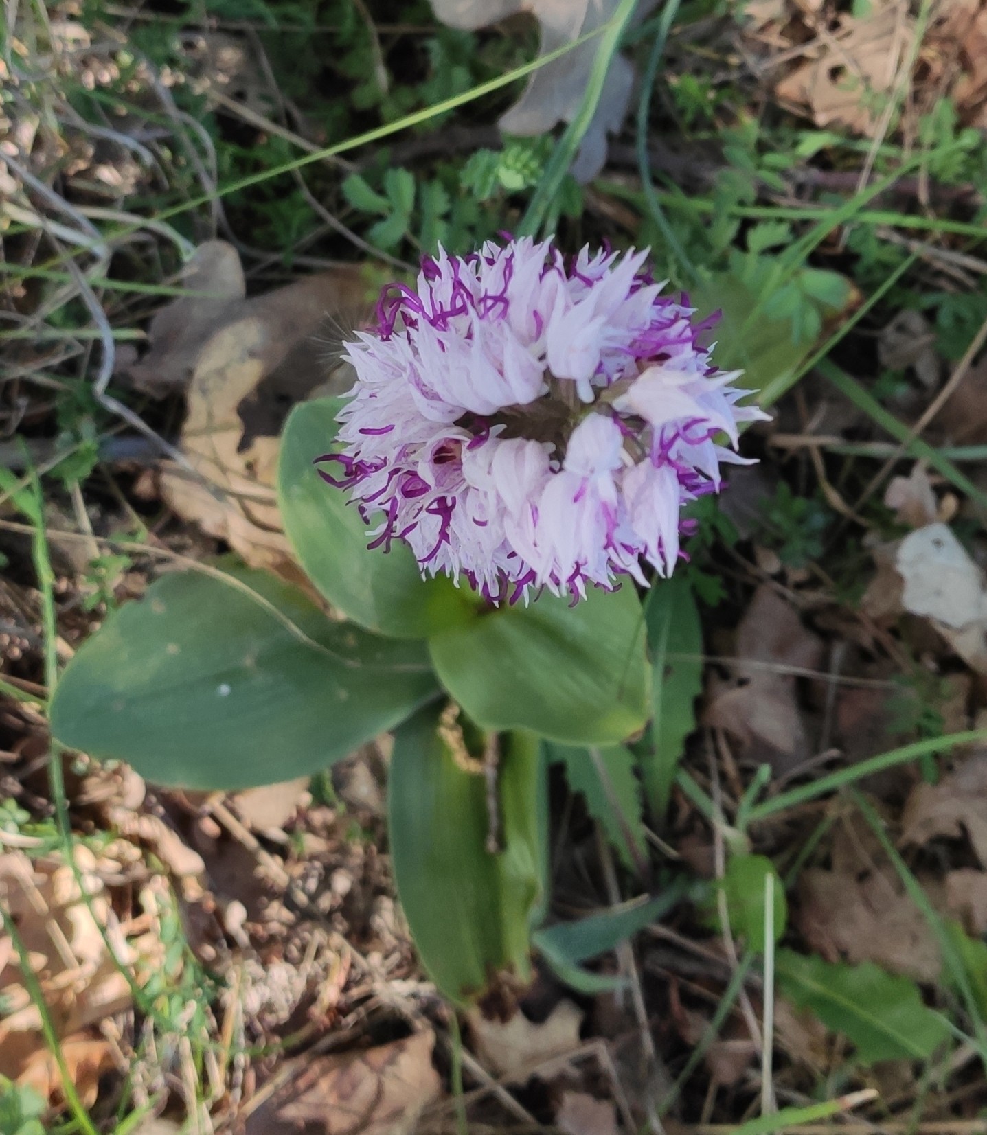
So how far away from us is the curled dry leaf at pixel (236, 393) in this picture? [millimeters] 249
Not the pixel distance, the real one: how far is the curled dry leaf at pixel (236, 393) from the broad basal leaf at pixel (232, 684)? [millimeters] 61
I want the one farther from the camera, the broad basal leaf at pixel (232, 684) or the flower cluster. broad basal leaf
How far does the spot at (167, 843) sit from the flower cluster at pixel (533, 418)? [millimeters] 140
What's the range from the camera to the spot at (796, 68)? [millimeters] 262
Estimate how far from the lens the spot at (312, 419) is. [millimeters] 217
